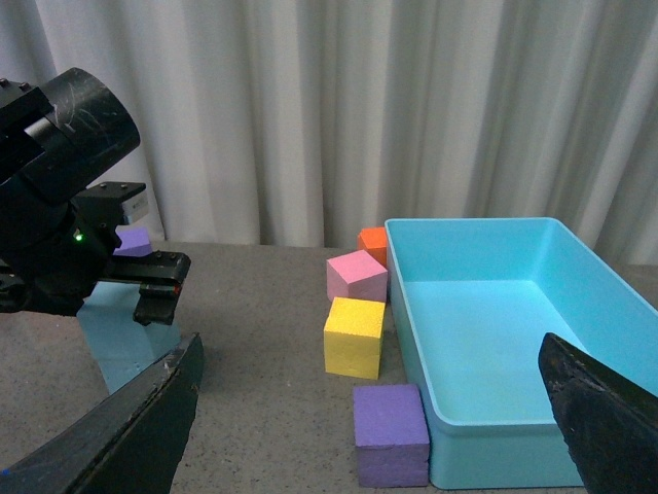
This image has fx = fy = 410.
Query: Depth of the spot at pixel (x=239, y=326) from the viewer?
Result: roughly 527mm
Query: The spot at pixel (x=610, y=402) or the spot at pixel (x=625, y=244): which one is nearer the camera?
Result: the spot at pixel (x=610, y=402)
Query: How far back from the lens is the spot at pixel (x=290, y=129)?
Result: roughly 613mm
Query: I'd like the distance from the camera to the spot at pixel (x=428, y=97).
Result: roughly 634mm
